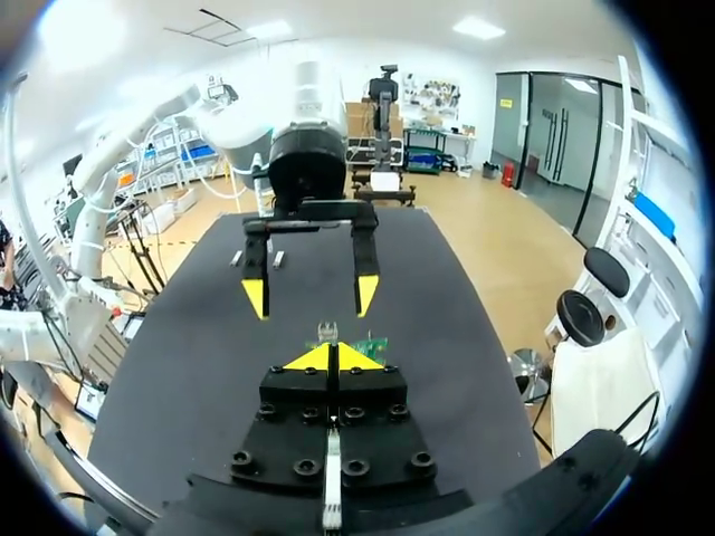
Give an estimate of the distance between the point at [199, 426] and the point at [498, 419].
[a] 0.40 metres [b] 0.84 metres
[a]
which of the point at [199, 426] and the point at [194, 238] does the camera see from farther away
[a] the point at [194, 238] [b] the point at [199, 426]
[a]
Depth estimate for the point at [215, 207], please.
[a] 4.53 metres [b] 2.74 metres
[b]
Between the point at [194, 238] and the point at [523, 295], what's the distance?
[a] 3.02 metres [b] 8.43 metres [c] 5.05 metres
[a]
